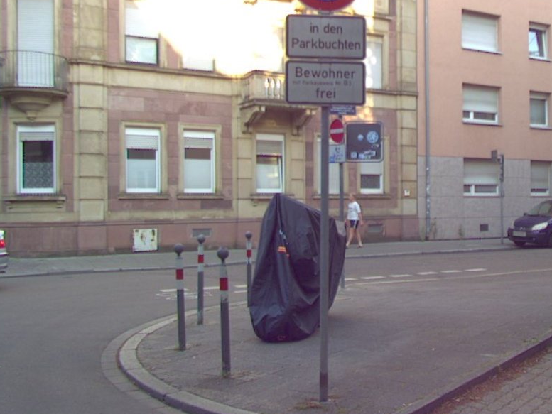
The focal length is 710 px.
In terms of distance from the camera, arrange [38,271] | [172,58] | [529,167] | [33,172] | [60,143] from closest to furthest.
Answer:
[38,271]
[60,143]
[172,58]
[33,172]
[529,167]

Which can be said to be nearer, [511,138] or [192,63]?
[192,63]

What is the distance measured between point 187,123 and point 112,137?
7.20 feet

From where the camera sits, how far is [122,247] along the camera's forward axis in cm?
2025

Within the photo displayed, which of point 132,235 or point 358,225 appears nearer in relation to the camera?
point 132,235

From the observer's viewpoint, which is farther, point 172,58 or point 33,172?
point 33,172

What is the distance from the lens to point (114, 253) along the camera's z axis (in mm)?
20081

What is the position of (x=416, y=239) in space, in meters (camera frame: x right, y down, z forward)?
(4.97, 1.12, 24.60)

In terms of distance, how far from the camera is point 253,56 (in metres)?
21.9

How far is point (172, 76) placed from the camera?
825 inches

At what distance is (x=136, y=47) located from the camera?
20839mm

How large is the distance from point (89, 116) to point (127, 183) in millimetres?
2116

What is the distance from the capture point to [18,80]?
19.8 meters

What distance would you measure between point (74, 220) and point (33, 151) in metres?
4.95

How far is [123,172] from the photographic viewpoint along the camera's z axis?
66.8 feet

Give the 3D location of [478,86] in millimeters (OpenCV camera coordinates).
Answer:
(7775, -4478, 26363)

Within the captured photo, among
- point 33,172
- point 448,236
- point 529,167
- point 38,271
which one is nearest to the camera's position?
point 38,271

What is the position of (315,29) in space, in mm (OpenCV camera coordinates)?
(291, -1249, 5106)

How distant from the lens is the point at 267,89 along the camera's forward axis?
22183 mm

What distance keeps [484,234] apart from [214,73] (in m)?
11.7

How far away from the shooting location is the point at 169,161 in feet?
68.8

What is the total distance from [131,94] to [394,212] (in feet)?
31.6

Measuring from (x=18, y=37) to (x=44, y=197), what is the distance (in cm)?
424
